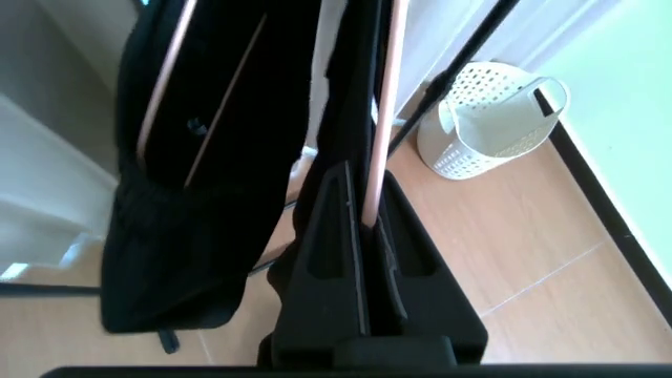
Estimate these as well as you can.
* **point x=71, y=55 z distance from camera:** 0.46 meters.
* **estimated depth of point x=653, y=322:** 1.35 meters.
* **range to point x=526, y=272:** 1.35 meters.
